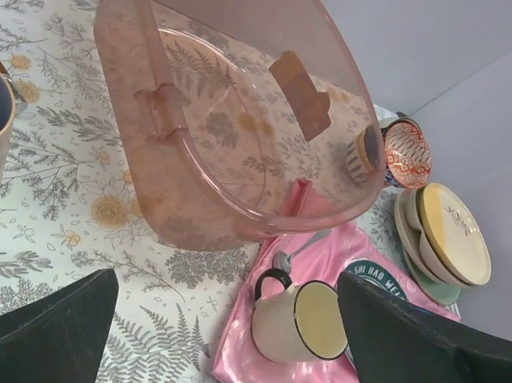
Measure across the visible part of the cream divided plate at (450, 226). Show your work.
Real span ≈ 20.0 cm
Edges: (431, 184), (477, 284)
Span in the image = √((477 − 431)² + (284 − 184)²) = 110 px
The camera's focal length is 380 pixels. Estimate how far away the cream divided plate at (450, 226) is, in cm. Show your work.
Distance = focal length × real span ÷ span in the image = 380 × 20.0 ÷ 110 = 69.1 cm
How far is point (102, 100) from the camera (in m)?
0.461
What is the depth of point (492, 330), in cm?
76.1
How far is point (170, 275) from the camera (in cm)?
43.1
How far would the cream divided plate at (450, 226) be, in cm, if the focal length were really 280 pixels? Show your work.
Distance = focal length × real span ÷ span in the image = 280 × 20.0 ÷ 110 = 50.9 cm
